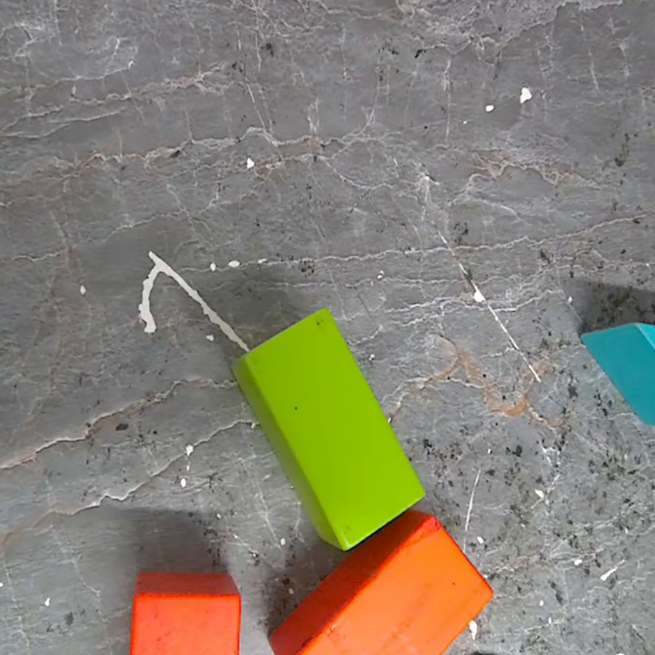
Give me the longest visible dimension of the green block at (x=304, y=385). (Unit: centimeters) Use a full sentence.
The longest side of the green block at (x=304, y=385) is approximately 6.0 centimeters.
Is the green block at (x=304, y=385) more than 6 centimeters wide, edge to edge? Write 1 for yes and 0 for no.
0
